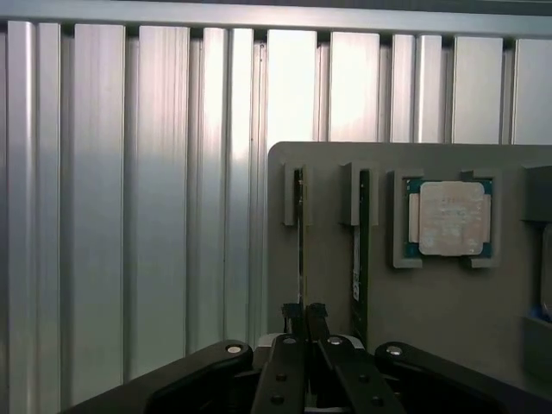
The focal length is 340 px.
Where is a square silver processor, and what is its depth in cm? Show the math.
Pixel: (453, 220)
Edges: (453, 181), (453, 255)
Apparent size = 255 - 181 = 74 px
Real size ≈ 4.3 cm
Distance = focal length × real size / apparent size = 340 × 4.3 / 74 = 19.8 cm
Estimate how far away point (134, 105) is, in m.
0.212
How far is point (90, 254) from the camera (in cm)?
21.2
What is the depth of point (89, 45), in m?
0.210
